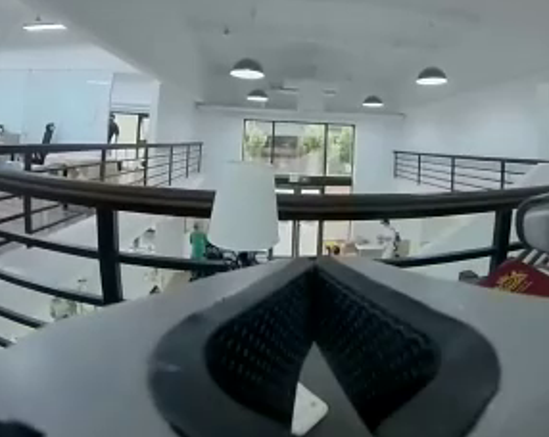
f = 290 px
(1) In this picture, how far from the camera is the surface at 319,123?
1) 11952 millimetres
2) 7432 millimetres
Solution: 2) 7432 millimetres
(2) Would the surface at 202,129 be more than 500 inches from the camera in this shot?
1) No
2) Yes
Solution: 1) No
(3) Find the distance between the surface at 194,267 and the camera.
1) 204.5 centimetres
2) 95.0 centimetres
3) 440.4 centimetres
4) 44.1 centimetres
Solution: 2) 95.0 centimetres
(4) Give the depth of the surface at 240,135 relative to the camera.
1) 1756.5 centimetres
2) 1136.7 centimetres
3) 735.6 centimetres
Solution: 3) 735.6 centimetres
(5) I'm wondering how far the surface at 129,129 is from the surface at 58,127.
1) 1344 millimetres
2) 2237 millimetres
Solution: 1) 1344 millimetres
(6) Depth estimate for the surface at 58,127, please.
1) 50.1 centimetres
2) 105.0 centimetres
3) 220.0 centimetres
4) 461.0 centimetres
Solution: 4) 461.0 centimetres
